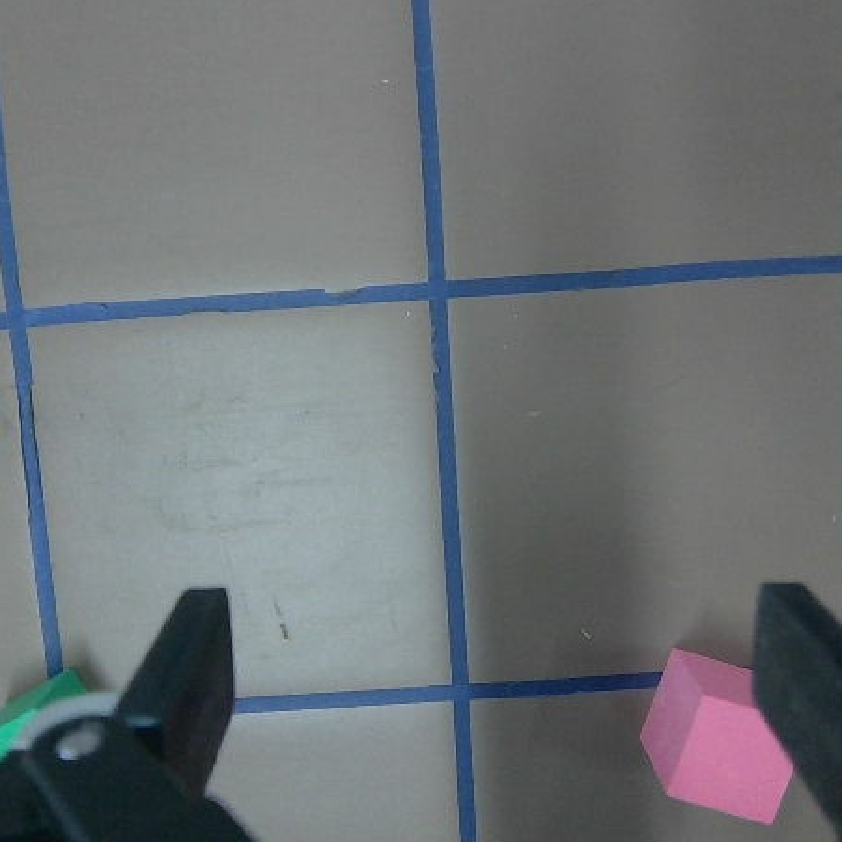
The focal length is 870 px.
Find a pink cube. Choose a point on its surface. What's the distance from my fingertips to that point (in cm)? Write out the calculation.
Where the fingertips would meet: at (492, 603), depth ≈ 15.9 cm
Pink cube: at (719, 758), depth ≈ 45.5 cm
Forward = object depth - fingertip depth = 45.5 - 15.9 = 29.6 cm
Right of the fingertips ≈ 14.0 cm
Down from the fingertips ≈ 15.3 cm
Distance = sqrt(forward^2 + right^2 + down^2) = sqrt(29.6^2 + 14.0^2 + 15.3^2) = 36.1 cm
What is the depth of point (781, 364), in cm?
49.5
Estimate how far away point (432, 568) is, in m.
0.508
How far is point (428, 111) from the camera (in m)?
0.479
